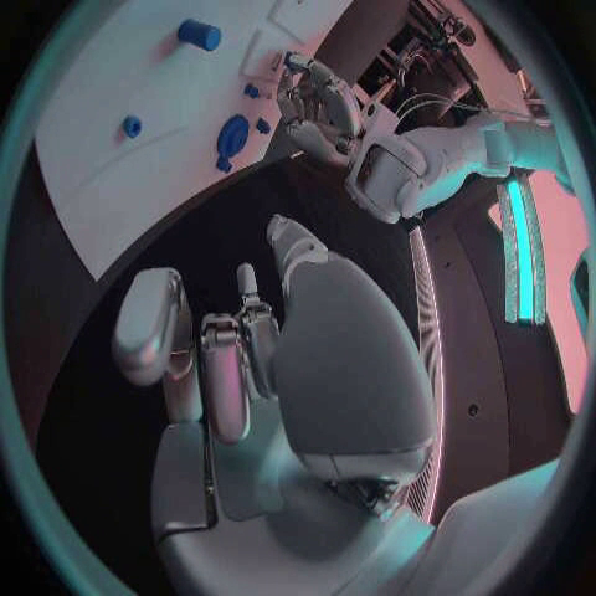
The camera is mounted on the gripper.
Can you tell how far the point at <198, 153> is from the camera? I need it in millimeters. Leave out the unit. 177
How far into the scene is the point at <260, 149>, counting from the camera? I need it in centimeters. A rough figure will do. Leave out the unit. 32
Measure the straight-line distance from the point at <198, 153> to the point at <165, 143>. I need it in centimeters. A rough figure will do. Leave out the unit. 6
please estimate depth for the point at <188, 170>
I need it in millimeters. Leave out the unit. 185
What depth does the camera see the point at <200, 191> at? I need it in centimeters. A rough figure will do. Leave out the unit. 25
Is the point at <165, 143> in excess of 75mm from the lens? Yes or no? Yes
